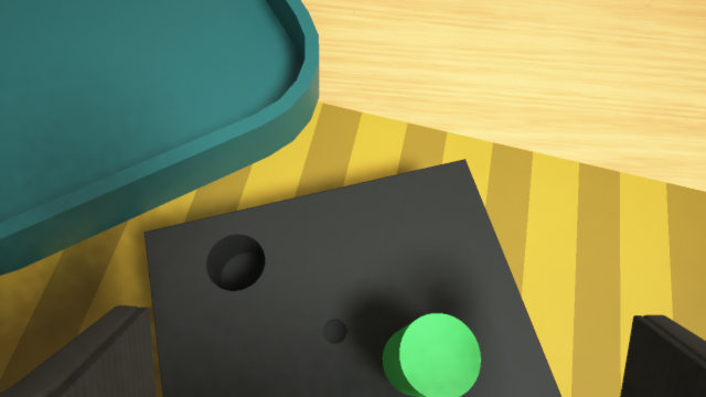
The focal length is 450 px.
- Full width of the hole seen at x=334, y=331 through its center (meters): 0.008
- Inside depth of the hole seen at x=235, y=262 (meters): 0.026
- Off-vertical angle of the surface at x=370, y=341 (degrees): 90
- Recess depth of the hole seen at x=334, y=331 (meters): 0.003
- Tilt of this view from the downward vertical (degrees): 22
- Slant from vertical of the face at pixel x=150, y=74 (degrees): 90
